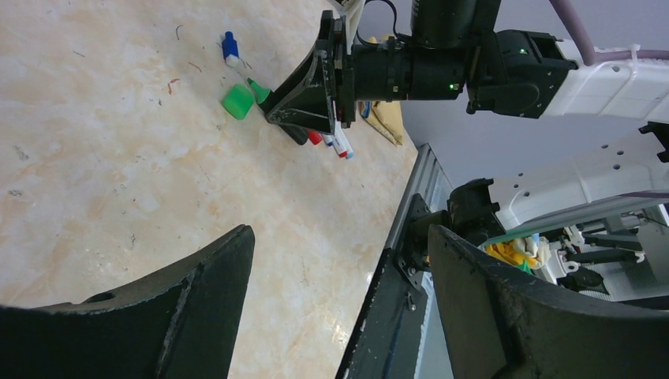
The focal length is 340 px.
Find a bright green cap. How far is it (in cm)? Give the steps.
Position in the image: (237, 102)
Edges: (229, 93), (249, 110)
Size in the image = √((249 − 229)² + (110 − 93)²) = 26 px
True size ≈ 2.6 cm
Depth = focal length × true size ÷ size in the image = 340 × 2.6 ÷ 26 = 34.0 cm
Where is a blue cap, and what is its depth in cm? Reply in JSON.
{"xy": [229, 45], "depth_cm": 37.0}
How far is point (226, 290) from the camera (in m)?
0.11
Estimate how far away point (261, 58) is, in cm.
42.3
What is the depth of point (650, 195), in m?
0.41
